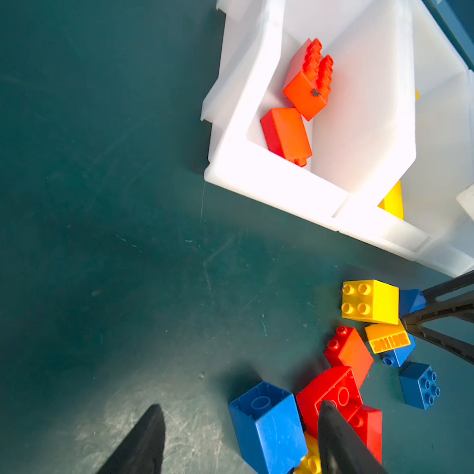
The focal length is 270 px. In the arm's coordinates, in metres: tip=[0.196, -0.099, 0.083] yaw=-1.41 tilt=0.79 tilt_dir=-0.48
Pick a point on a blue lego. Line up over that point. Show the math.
Blue lego: pixel (264, 412)
Spot straight below the gripper: (170, 363)
Error right in the image ≈ 0.050 m
Error up in the image ≈ -0.027 m
Image right, in the arm's axes = (cos(yaw), sin(yaw)) = (cos(-1.41), sin(-1.41)) = (0.160, -0.987)
Image up, in the arm's axes = (-sin(yaw), cos(yaw)) = (0.987, 0.160)
Move = error right · image right + error up · image up = 0.050 · (0.160, -0.987) + (-0.027) · (0.987, 0.160) = (-0.019, -0.054) m
New position = tip + move = (0.196, -0.099) + (-0.019, -0.054) = (0.177, -0.153) m
Length of the move = √((-0.019)² + (-0.054)²) = 0.057 m
Lined up to begin with (within 0.02 m)? 0.057 ≥ 0.02, so no
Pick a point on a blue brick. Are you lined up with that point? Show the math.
Blue brick: pixel (393, 358)
Spot straight below the gripper: (170, 363)
Error right in the image ≈ 0.219 m
Error up in the image ≈ -0.020 m
Image right, in the arm's axes = (cos(yaw), sin(yaw)) = (cos(-1.41), sin(-1.41)) = (0.160, -0.987)
Image up, in the arm's axes = (-sin(yaw), cos(yaw)) = (0.987, 0.160)
Move = error right · image right + error up · image up = 0.219 · (0.160, -0.987) + (-0.020) · (0.987, 0.160) = (0.015, -0.219) m
New position = tip + move = (0.196, -0.099) + (0.015, -0.219) = (0.211, -0.318) m
Length of the move = √(0.015² + (-0.219)²) = 0.220 m
Lined up (within 0.02 m)? 0.220 ≥ 0.02, so no
